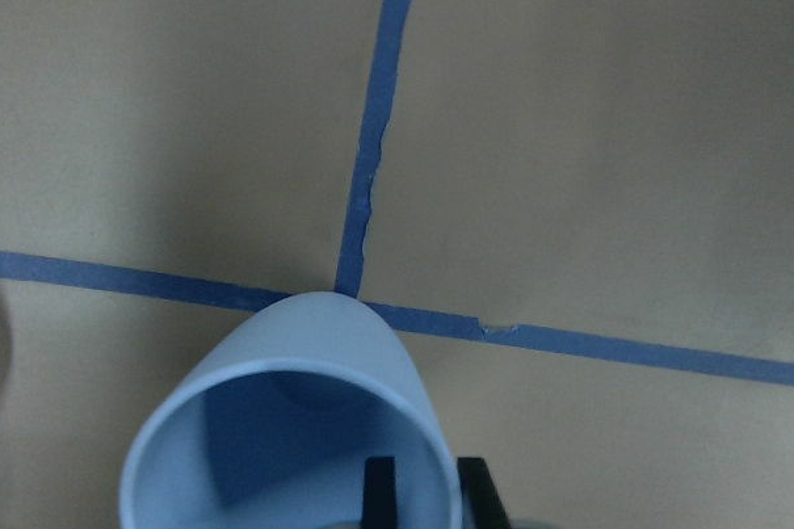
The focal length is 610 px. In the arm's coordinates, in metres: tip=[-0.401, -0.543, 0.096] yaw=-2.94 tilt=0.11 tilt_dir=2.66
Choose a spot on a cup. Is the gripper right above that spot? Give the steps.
Cup: pixel (282, 420)
Going straight down, the gripper lands at: (415, 465)
Gap right in the picture ~ -0.043 m
Gap up in the picture ~ -0.010 m, after correcting for the viewing angle (in raw pixels, the point is above the landing spot)
Picture right, in the arm's axes = (cos(yaw), sin(yaw)) = (cos(-2.94), sin(-2.94)) = (-0.980, -0.200)
Picture up, in the arm's axes = (-sin(yaw), cos(yaw)) = (0.200, -0.980)
Move = gap right * picture right + gap up * picture up = -0.043 * (-0.980, -0.200) + (-0.010) * (0.200, -0.980) = (0.040, 0.018) m
New position = tip + move = (-0.401, -0.543) + (0.040, 0.018) = (-0.361, -0.525) m
Length of the move = sqrt(0.040**2 + 0.018**2) = 0.044 m
Lined up (within 0.02 m)? 0.044 >= 0.02, so no
